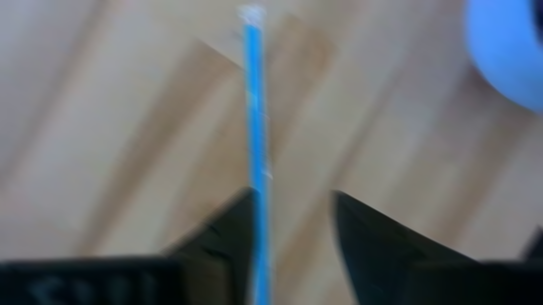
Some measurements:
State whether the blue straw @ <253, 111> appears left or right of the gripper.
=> Left.
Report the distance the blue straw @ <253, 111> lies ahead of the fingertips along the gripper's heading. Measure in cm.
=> 8.9cm.
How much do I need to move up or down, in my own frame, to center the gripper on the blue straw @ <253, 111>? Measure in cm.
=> Up: 1.9cm.
